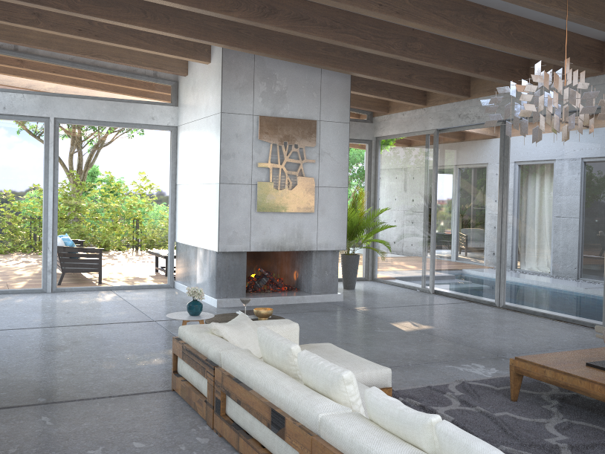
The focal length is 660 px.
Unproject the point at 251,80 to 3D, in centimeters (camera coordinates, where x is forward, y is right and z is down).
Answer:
(914, -71, -204)

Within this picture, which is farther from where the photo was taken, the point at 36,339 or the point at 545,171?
the point at 545,171

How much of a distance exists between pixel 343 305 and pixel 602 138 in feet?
13.3

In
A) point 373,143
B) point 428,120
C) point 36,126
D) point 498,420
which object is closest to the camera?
point 498,420

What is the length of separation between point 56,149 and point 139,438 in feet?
22.8

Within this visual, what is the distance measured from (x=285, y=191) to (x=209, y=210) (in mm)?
1114

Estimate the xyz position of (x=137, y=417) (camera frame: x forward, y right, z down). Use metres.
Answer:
(4.49, -1.13, 1.30)

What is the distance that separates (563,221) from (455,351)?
9.89 feet

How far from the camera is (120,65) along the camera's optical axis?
410 inches

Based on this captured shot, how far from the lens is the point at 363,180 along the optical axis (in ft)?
41.2

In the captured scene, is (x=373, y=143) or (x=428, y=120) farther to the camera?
(x=373, y=143)

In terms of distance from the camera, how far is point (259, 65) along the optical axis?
361 inches

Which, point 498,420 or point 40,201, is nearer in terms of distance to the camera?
point 498,420

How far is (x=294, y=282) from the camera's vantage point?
10392 millimetres

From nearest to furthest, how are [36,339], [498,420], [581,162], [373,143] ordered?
[498,420] < [36,339] < [581,162] < [373,143]

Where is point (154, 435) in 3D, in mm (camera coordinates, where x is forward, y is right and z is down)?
(4166, -937, 1319)

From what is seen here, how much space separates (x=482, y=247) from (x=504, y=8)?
4.01 m

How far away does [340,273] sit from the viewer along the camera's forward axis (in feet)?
40.8

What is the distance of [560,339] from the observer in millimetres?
7540

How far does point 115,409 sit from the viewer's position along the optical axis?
466 cm

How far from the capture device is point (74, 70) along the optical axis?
10.1 meters

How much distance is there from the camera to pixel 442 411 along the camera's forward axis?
15.8 ft

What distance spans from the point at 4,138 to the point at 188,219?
9.73ft
